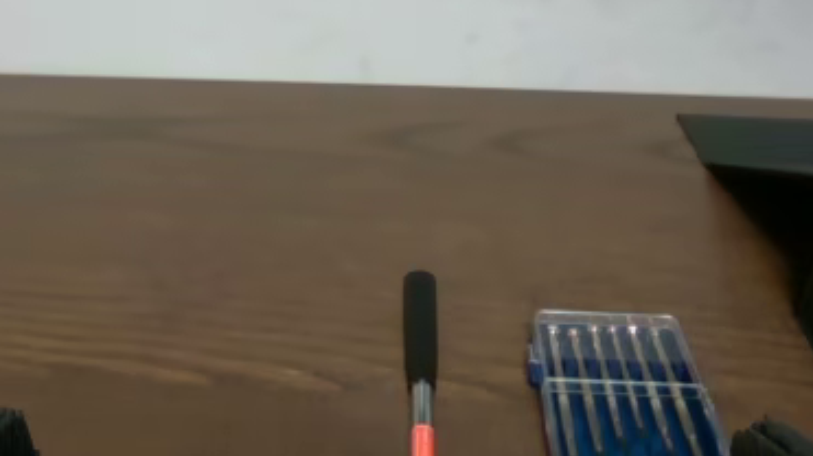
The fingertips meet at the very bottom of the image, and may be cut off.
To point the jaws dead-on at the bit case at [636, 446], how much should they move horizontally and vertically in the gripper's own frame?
Shift 0.102 metres right and 0.143 metres down.
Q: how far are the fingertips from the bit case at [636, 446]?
Looks like 0.226 metres.
